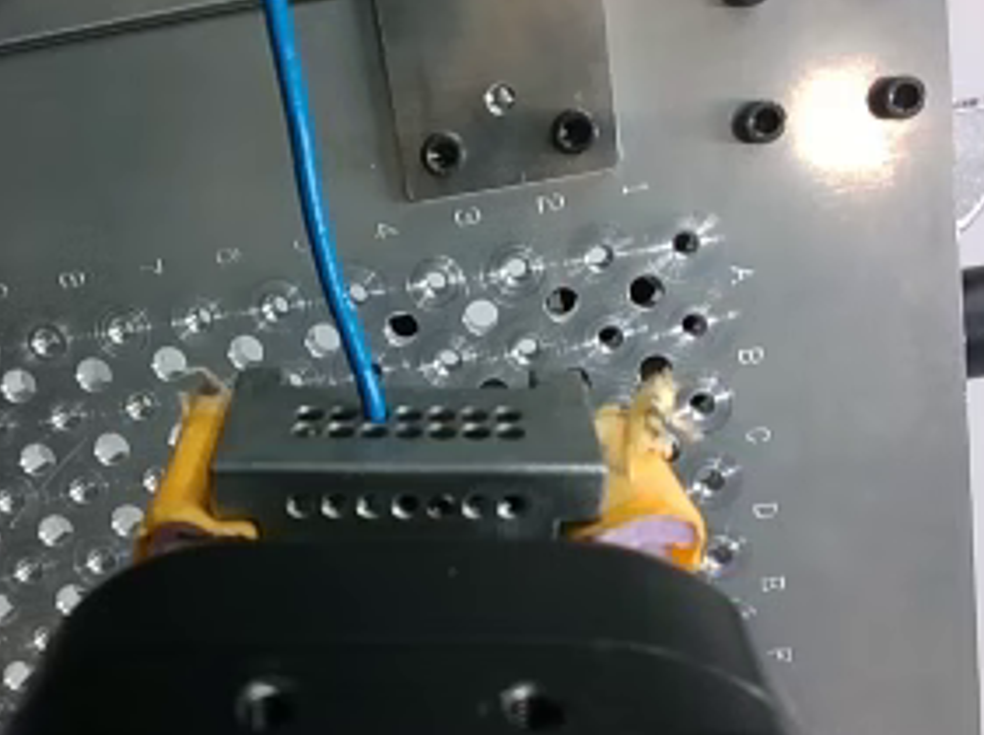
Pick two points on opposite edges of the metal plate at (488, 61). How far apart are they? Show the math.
Actual size ≈ 5.0 cm
Opposite edges: (386, 71), (602, 50)
Apparent size = √((602 - 386)² + (71 - 50)²) = 217 px
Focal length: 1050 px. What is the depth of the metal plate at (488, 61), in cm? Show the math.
Distance from the camera = focal length × actual size / apparent size = 1050 × 5.0 / 217 = 24.2 cm
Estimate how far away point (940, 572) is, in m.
0.266
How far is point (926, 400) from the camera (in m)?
0.256
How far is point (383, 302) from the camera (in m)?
0.260
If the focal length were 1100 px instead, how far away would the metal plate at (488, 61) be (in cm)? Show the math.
Distance from the camera = focal length × actual size / apparent size = 1100 × 5.0 / 217 = 25.3 cm
